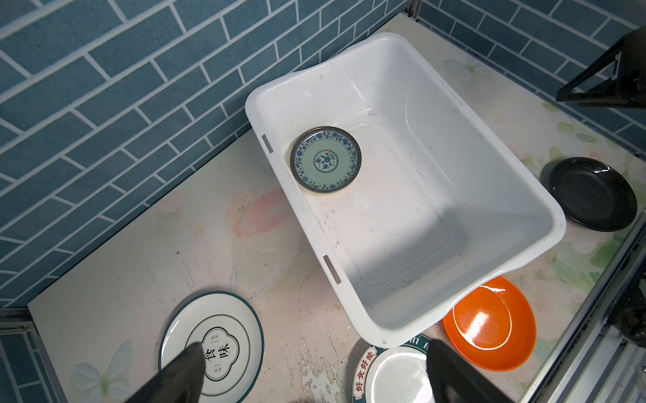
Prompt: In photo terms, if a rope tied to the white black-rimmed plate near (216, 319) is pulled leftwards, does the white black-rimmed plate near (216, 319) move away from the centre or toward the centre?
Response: away from the centre

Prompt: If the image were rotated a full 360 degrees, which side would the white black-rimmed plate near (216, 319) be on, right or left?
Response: left

